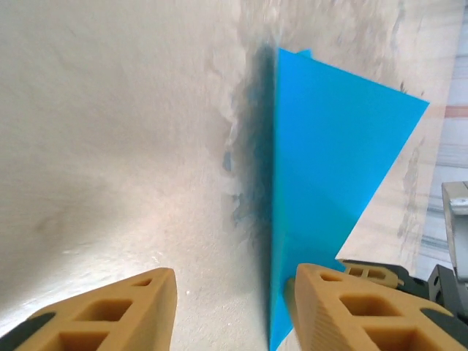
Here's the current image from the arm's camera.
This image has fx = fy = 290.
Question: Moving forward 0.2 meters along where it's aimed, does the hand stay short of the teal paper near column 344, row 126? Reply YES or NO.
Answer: NO

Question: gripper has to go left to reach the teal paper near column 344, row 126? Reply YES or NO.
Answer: NO

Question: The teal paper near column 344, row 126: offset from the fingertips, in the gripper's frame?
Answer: 0.055 meters right / 0.031 meters up / 0.070 meters forward

